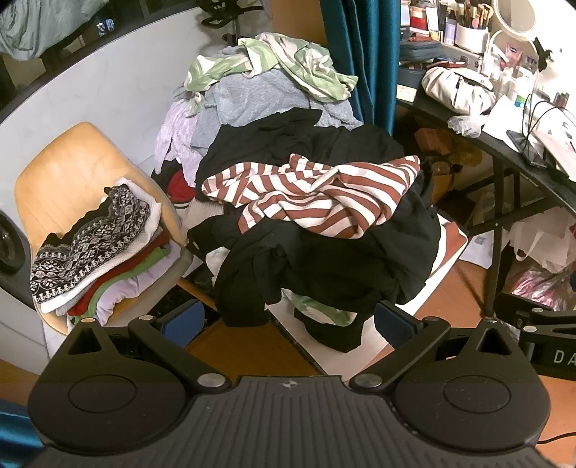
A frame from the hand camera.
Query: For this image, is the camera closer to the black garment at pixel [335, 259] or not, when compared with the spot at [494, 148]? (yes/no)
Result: yes
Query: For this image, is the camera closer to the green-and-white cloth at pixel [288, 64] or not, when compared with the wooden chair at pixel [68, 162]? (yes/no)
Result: yes
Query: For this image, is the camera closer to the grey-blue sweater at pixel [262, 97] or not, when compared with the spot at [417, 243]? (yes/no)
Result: no
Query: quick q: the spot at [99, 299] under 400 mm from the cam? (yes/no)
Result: no
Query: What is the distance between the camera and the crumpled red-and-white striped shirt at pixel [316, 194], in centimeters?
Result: 47.3 cm
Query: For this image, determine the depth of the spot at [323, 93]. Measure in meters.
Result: 0.541 m
